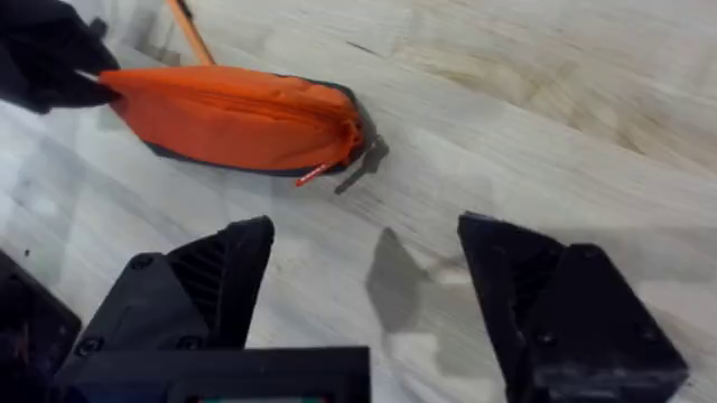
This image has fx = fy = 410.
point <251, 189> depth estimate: 387 mm
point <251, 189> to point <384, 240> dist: 139 mm
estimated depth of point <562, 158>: 303 mm
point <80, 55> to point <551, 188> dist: 391 mm
